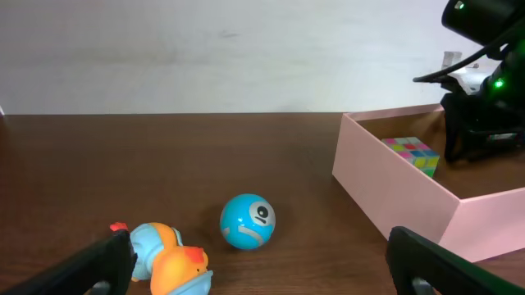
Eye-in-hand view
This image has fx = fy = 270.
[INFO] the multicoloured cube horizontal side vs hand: right
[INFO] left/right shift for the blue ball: left by 1.3 cm
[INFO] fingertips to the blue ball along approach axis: 13.4 cm
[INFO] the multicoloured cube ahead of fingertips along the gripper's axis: 25.5 cm
